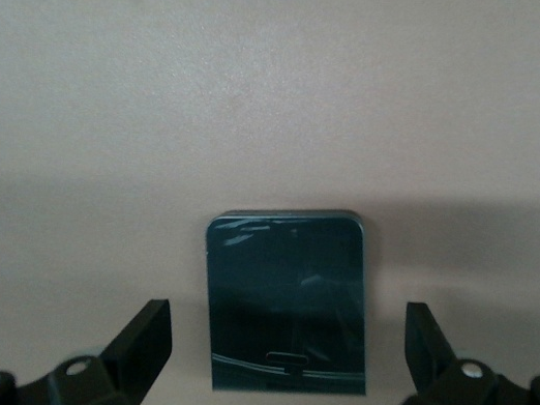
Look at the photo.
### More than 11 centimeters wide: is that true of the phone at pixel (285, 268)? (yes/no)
no

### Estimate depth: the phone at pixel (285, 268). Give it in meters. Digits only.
0.178

